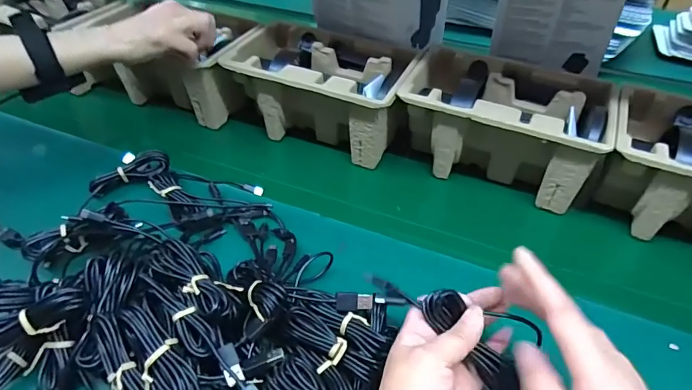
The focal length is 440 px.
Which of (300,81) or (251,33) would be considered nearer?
(300,81)

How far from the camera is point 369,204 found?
605mm

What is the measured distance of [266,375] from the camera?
13.03 inches

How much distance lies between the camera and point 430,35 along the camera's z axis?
0.642 meters

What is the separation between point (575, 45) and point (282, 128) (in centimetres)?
41.0

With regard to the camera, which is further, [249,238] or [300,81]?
[300,81]

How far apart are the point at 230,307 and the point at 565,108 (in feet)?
1.397

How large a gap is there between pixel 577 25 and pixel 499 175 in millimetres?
229

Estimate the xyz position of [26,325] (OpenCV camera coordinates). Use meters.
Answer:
(-0.239, 0.098, 0.334)

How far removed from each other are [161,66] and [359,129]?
30.3 centimetres

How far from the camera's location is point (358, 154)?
22.04 inches

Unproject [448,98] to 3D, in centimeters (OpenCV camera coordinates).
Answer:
(11.6, -11.0, 50.4)

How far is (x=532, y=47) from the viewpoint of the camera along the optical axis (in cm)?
62.1

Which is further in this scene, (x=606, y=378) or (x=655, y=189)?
(x=655, y=189)

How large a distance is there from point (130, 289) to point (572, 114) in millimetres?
482

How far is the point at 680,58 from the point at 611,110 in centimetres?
44.2

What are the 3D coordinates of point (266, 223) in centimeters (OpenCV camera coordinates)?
(-8.6, 3.1, 48.4)

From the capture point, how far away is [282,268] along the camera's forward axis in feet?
1.387

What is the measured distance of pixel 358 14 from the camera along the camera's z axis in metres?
0.603

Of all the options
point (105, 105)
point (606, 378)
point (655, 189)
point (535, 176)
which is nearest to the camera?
point (606, 378)

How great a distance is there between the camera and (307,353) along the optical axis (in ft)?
1.145

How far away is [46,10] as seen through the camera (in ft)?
2.434

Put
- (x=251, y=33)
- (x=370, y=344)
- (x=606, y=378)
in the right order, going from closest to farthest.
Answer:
1. (x=606, y=378)
2. (x=370, y=344)
3. (x=251, y=33)
